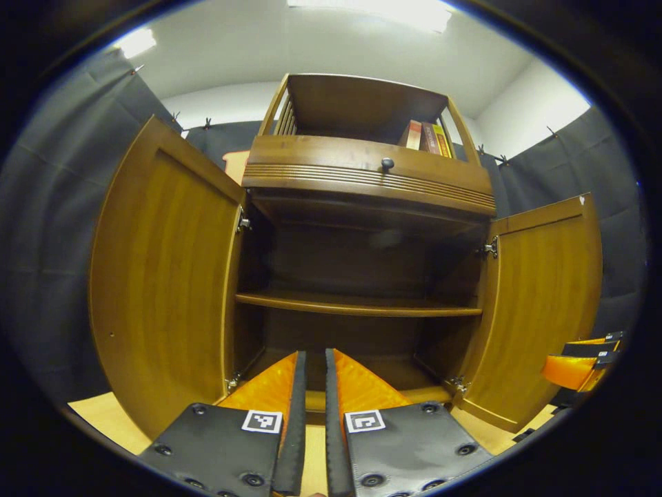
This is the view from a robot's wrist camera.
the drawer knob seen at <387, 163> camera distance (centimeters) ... 39.9
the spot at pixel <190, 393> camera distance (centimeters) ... 21.6
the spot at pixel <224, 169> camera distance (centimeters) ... 97.0
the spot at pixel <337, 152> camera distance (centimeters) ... 42.5
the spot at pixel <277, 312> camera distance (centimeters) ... 72.4
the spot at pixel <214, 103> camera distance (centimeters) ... 111.1
